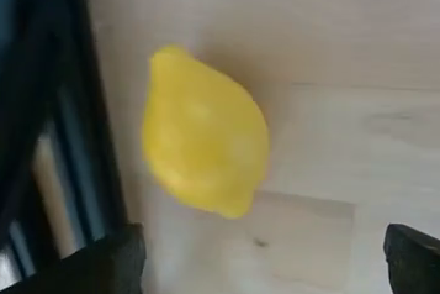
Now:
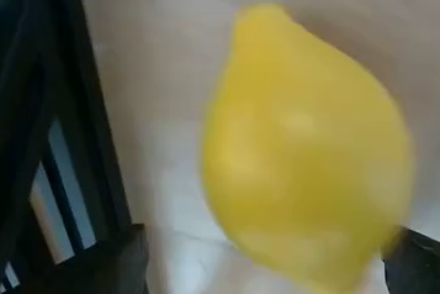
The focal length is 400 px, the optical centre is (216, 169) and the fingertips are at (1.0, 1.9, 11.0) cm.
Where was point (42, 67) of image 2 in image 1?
[57, 35]
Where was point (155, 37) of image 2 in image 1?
[140, 16]
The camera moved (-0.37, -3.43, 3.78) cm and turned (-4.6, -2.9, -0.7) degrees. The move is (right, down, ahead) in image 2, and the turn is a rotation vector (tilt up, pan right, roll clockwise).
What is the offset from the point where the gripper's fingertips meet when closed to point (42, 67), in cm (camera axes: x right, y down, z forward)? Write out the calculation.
In image 1: (57, 35)
Lens distortion: small
Without the rotation = (57, 35) rotated by (4.6, 2.9, 0.7) degrees = (77, -1)
Disparity in y = -1 − 67 = -68 px
Pixels from centre = -1 − 169 = -170 px
Depth = (focal length × move down − pixels from centre × move ahead) / disparity = (400 × (-3.43) − (-170) × 3.78) / (-68) = (-1372 − (-642.6)) / (-68) = -729.4 / (-68) = 10.7 cm
Right of the camera = (x − centre x) × depth / focal length = (42 − 216) × 10.7 / 400 = -4.7 cm
Down from the camera = (y − centre y) × depth / focal length = (67 − 169) × 10.7 / 400 = -2.7 cm
From the fingertips = (right, down, depth) − fingertips = (-4.7, -2.7, 10.7) − (1.0, 1.9, 11.0) = (-5.7, -4.6, -0.3) cm
Would the fingertips close on that exact spot? no
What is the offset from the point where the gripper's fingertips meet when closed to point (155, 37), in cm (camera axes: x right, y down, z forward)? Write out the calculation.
In image 1: (140, 16)
Lens distortion: small
Without the rotation = (140, 16) rotated by (4.6, 2.9, 0.7) degrees = (161, -21)
Disparity in y = -21 − 37 = -58 px
Pixels from centre = -21 − 169 = -190 px
Depth = (focal length × move down − pixels from centre × move ahead) / disparity = (400 × (-3.43) − (-190) × 3.78) / (-58) = (-1372 − (-718.2)) / (-58) = -653.8 / (-58) = 11.3 cm
Right of the camera = (x − centre x) × depth / focal length = (155 − 216) × 11.3 / 400 = -1.7 cm
Down from the camera = (y − centre y) × depth / focal length = (37 − 169) × 11.3 / 400 = -3.7 cm
From the fingertips = (right, down, depth) − fingertips = (-1.7, -3.7, 11.3) − (1.0, 1.9, 11.0) = (-2.7, -5.6, 0.3) cm
Would the fingertips close on that exact spot? no
